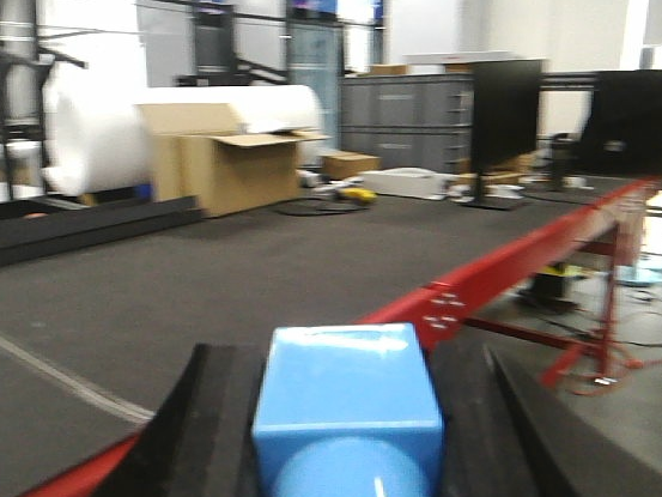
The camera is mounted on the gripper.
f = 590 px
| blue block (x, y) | column 345, row 401 |
